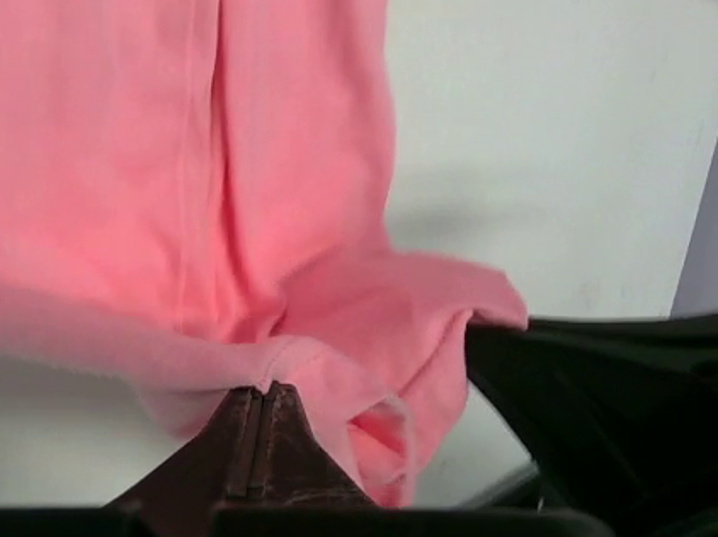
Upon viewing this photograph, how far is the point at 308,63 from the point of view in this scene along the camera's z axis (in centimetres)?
26.4

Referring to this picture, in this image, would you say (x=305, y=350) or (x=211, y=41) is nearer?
(x=305, y=350)

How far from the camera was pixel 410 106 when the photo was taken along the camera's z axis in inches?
12.63

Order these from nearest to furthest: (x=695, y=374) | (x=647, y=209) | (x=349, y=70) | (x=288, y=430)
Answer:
(x=288, y=430) → (x=695, y=374) → (x=349, y=70) → (x=647, y=209)

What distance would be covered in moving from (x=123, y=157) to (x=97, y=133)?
0.45 inches

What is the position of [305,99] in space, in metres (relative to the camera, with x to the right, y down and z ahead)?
(-0.021, -0.066, 0.266)

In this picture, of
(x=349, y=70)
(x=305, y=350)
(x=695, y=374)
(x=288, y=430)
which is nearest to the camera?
(x=288, y=430)

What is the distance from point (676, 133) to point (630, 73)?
129mm

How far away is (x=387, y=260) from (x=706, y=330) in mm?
110

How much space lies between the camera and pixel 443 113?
0.34 metres

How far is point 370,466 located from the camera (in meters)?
0.19

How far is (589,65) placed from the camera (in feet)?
1.45

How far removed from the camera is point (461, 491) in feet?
1.55

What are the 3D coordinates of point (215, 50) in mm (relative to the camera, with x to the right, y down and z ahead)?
(-49, -73, 227)

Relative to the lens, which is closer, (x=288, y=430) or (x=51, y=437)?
(x=288, y=430)

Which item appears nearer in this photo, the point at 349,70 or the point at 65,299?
the point at 65,299

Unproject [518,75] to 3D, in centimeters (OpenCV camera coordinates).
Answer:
(8.6, -10.5, 38.4)

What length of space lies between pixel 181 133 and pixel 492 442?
35.0 centimetres

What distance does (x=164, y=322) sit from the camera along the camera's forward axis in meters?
0.23

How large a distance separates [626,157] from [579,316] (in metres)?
0.12

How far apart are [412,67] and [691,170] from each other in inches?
17.10

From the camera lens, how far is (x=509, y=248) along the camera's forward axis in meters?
0.43

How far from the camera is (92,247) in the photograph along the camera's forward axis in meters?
0.21
